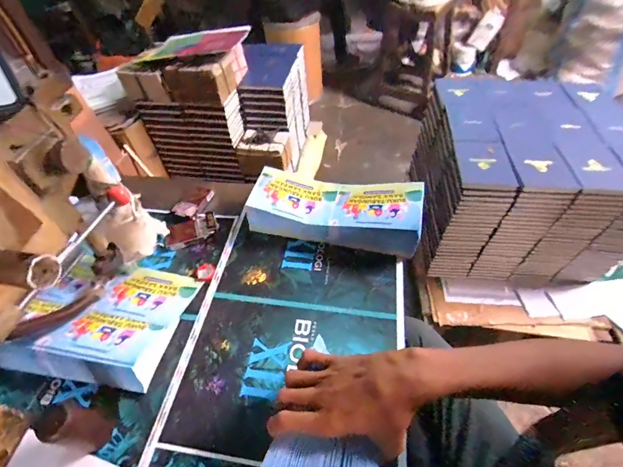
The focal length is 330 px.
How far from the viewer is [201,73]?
1.353 metres

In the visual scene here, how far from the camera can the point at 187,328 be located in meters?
0.529

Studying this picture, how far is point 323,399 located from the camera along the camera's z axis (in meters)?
0.336

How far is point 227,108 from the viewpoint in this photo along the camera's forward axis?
1.432m

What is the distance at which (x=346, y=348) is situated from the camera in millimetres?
502

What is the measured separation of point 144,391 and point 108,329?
0.106 metres

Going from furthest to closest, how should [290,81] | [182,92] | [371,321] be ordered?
[290,81] > [182,92] > [371,321]

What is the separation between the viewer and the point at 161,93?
56.89 inches

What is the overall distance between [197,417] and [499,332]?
1.092 meters

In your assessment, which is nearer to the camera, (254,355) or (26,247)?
(26,247)

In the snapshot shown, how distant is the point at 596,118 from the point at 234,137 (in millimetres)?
1336

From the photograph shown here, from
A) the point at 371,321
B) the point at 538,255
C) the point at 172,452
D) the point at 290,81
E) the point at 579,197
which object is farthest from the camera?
the point at 290,81

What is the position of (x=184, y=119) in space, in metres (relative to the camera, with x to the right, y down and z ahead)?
(-0.573, -0.514, 1.496)

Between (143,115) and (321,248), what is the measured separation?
1.326 m

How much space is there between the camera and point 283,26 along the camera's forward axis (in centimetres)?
210.8

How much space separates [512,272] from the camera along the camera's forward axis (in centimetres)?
127.4

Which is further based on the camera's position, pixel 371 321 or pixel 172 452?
pixel 371 321

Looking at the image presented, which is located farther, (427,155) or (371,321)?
(427,155)

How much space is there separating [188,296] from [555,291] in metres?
1.362

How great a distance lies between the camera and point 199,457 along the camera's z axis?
16.41 inches

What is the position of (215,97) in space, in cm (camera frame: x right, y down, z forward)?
(-40.1, -57.3, 139.7)

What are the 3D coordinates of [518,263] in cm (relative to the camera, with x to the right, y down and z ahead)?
(76.8, 11.2, 123.6)

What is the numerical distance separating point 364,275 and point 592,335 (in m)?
1.094
